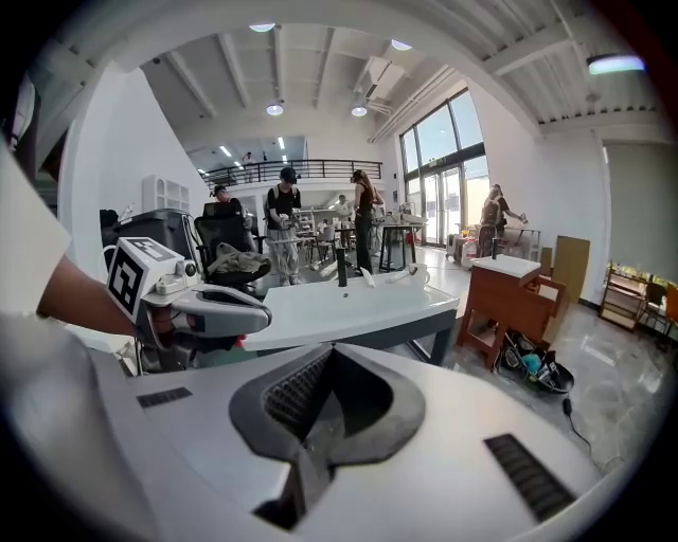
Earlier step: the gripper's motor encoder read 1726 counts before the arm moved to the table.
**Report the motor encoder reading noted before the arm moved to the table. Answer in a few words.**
1726 counts

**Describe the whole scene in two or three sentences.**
A wide fisheye view shows a bright, high-ceilinged workspace with white walls, tall windows and a railed upper level. Several people are standing or sitting among tables and chairs in the background, while a white-topped table and a reddish-brown wooden desk stand nearer the camera. A grey gripper fills the bottom of the view, and an arm at the left holds a device with a black-and-white marker on it.

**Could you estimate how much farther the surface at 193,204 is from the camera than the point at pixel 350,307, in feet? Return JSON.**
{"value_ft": 6.4}

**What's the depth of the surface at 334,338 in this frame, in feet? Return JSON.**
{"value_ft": 1.3}

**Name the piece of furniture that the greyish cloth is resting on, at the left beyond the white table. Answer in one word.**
Chair

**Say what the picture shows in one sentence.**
It shows a fisheye view from a gripper in a large, bright workroom, with a white-topped table ahead and several people in the background.

